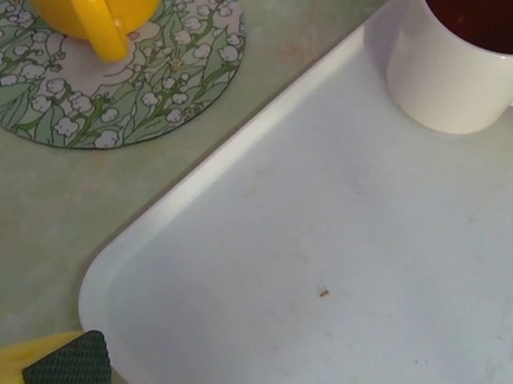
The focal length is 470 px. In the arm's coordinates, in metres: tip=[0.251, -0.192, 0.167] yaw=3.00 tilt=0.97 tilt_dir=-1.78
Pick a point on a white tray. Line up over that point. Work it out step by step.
White tray: at (337, 254)
Where the gripper would land: (301, 376)
Error right in the image ~ 0.017 m
Error up in the image ~ 0.063 m
Image right, in the arm's axes = (cos(yaw), sin(yaw)) = (cos(3.00), sin(3.00)) = (-0.990, 0.141)
Image up, in the arm's axes = (-sin(yaw), cos(yaw)) = (-0.141, -0.990)
Move = error right * image right + error up * image up = 0.017 * (-0.990, 0.141) + 0.063 * (-0.141, -0.990) = (-0.026, -0.060) m
Goal = tip + move = (0.251, -0.192) + (-0.026, -0.060) = (0.225, -0.252) m
Length of the move = sqrt((-0.026)**2 + (-0.060)**2) = 0.065 m
Already lined up (within 0.02 m)? 0.065 >= 0.02, so no
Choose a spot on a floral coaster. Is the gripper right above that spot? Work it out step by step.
Floral coaster: at (17, 64)
Where the gripper would land: (301, 376)
Error right in the image ~ -0.183 m
Error up in the image ~ 0.174 m
Image right, in the arm's axes = (cos(yaw), sin(yaw)) = (cos(3.00), sin(3.00)) = (-0.990, 0.141)
Image up, in the arm's axes = (-sin(yaw), cos(yaw)) = (-0.141, -0.990)
Move = error right * image right + error up * image up = -0.183 * (-0.990, 0.141) + 0.174 * (-0.141, -0.990) = (0.157, -0.198) m
Goal = tip + move = (0.251, -0.192) + (0.157, -0.198) = (0.408, -0.390) m
Length of the move = sqrt(0.157**2 + (-0.198)**2) = 0.253 m
Lined up (within 0.02 m)? 0.253 >= 0.02, so no
